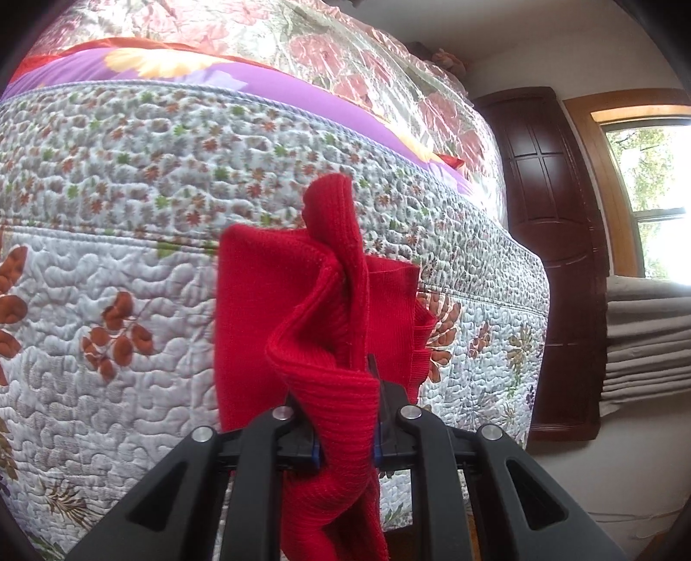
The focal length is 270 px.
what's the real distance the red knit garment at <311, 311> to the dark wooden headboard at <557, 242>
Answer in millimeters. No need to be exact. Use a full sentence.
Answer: The real-world distance between the red knit garment at <311, 311> and the dark wooden headboard at <557, 242> is approximately 1170 mm.
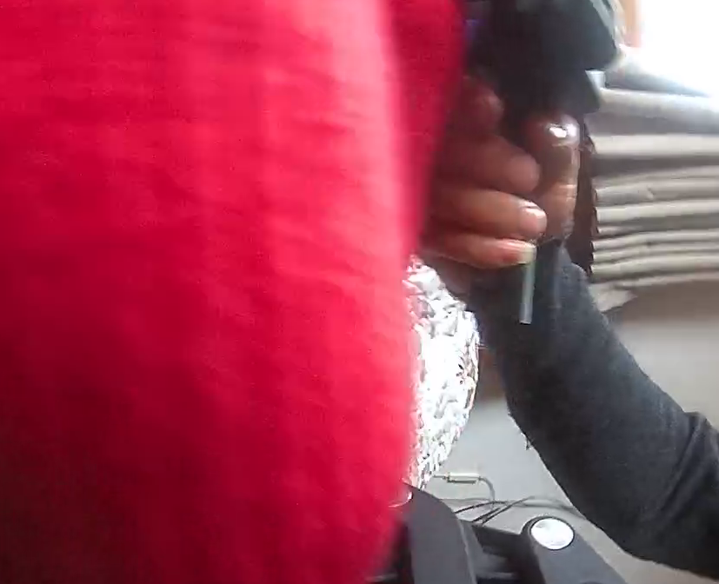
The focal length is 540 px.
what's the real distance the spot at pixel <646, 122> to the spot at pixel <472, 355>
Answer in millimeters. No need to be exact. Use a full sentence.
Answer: The real-world distance between the spot at pixel <646, 122> and the spot at pixel <472, 355> is approximately 715 mm.
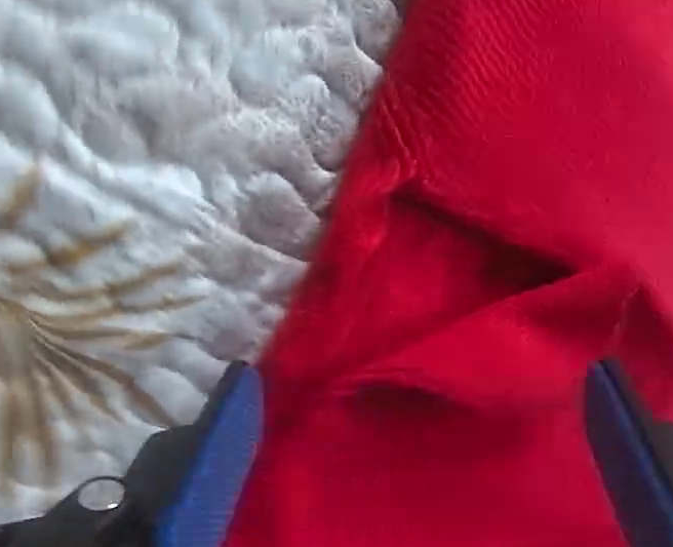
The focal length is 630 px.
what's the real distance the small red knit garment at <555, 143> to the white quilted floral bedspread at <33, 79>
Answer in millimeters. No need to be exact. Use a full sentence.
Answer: The real-world distance between the small red knit garment at <555, 143> and the white quilted floral bedspread at <33, 79> is approximately 167 mm.
